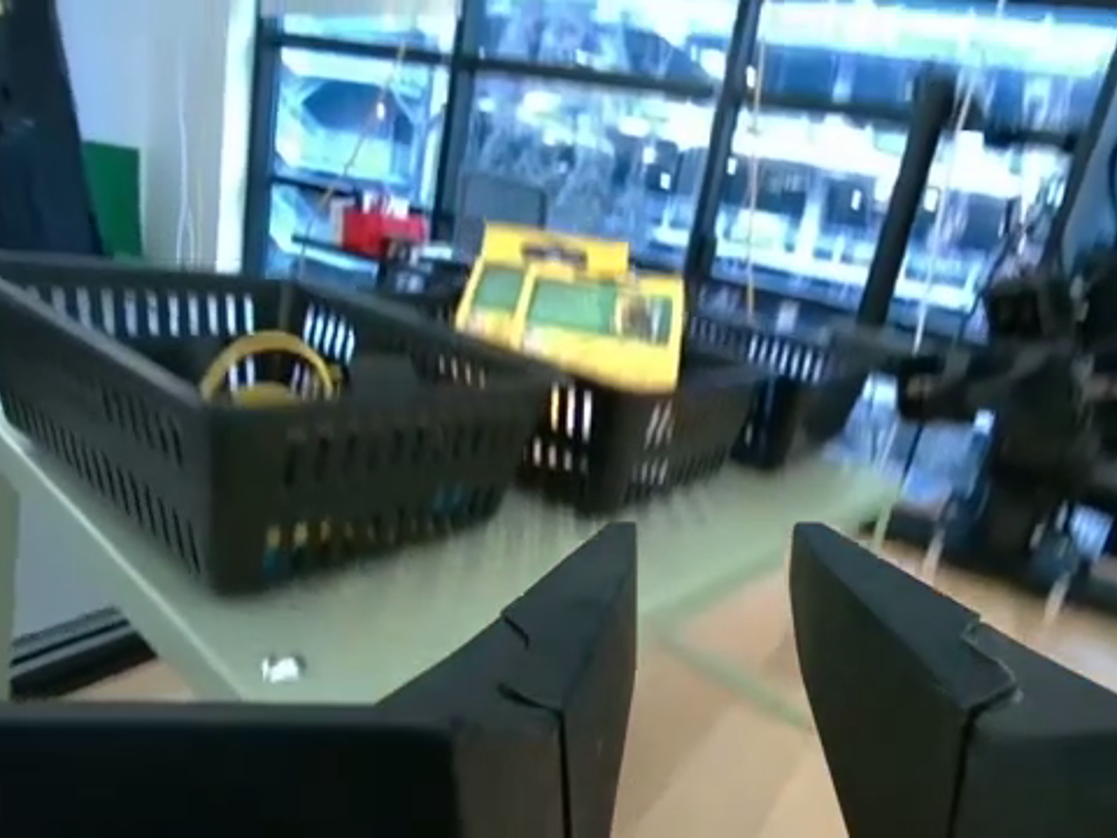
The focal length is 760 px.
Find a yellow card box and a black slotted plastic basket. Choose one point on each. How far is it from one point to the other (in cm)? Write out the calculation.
Yellow card box: at (513, 245), depth ≈ 35.5 cm
Black slotted plastic basket: at (275, 492), depth ≈ 16.7 cm
Difference in the image plane ≈ 10.2 cm
Depth difference = 35.5 - 16.7 = 18.8 cm
Straight-line distance = √(difference in the image plane² + depth difference²) = √(10.2² + 18.8²) = 21.4 cm
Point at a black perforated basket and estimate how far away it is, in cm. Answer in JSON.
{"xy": [627, 445], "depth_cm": 25.1}
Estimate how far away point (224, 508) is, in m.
0.160
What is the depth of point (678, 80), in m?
3.469
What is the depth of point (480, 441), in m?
0.215
